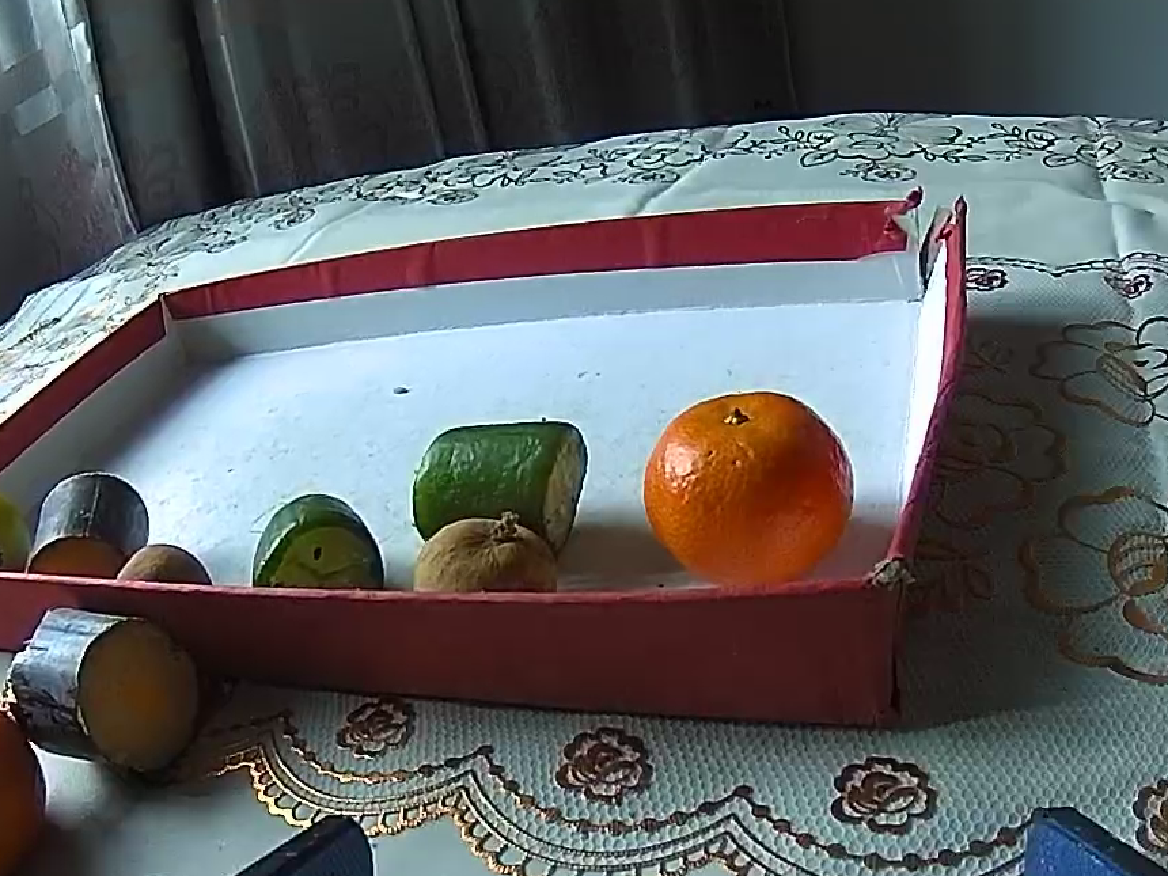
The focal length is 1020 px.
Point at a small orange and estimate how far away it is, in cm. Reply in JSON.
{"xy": [744, 482], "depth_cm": 20.2}
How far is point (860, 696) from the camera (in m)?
0.18
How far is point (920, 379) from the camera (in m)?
0.27
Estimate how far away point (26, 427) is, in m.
0.32
